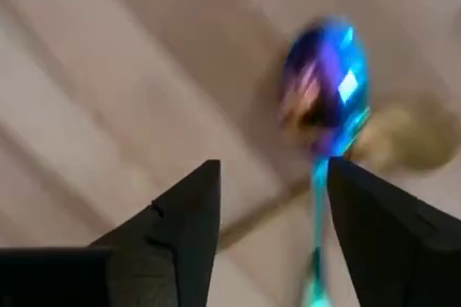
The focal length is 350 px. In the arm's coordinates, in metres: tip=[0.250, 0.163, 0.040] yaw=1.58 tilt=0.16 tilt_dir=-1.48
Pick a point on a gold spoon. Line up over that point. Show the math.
Gold spoon: pixel (417, 135)
Where the gripper would land: (282, 124)
Offset right in the image ≈ 0.059 m
Offset up in the image ≈ -0.008 m
Image right, in the arm's axes = (cos(yaw), sin(yaw)) = (cos(1.58), sin(1.58)) = (-0.009, 1.000)
Image up, in the arm's axes = (-sin(yaw), cos(yaw)) = (-1.000, -0.009)
Move = offset right × image right + offset up × image up = 0.059 × (-0.009, 1.000) + (-0.008) × (-1.000, -0.009) = (0.007, 0.059) m
Goal = tip + move = (0.250, 0.163) + (0.007, 0.059) = (0.257, 0.222) m
Distance to move = √(0.007² + 0.059²) = 0.059 m
Lined up before moving (within 0.02 m)? 0.059 ≥ 0.02, so no
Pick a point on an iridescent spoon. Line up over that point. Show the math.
Iridescent spoon: pixel (329, 81)
Where the gripper would land: (282, 124)
Offset right in the image ≈ 0.017 m
Offset up in the image ≈ 0.021 m
Image right, in the arm's axes = (cos(yaw), sin(yaw)) = (cos(1.58), sin(1.58)) = (-0.009, 1.000)
Image up, in the arm's axes = (-sin(yaw), cos(yaw)) = (-1.000, -0.009)
Move = offset right × image right + offset up × image up = 0.017 × (-0.009, 1.000) + 0.021 × (-1.000, -0.009) = (-0.021, 0.017) m
Goal = tip + move = (0.250, 0.163) + (-0.021, 0.017) = (0.229, 0.180) m
Distance to move = √((-0.021)² + 0.017²) = 0.027 m
Lined up before moving (within 0.02 m)? 0.027 ≥ 0.02, so no
